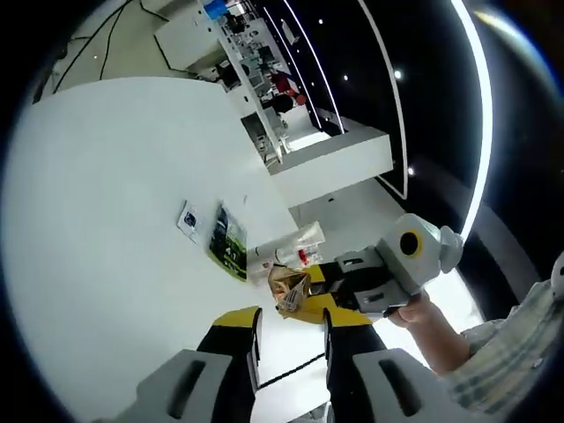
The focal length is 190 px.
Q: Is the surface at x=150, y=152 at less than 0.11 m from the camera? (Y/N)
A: N.
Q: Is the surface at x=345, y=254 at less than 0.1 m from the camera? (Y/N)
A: N.
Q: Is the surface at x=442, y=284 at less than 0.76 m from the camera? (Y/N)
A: N.
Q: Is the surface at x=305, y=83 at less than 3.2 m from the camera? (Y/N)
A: N.
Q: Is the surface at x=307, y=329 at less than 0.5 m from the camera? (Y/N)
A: N.
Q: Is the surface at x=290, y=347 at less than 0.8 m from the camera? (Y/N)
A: Y.
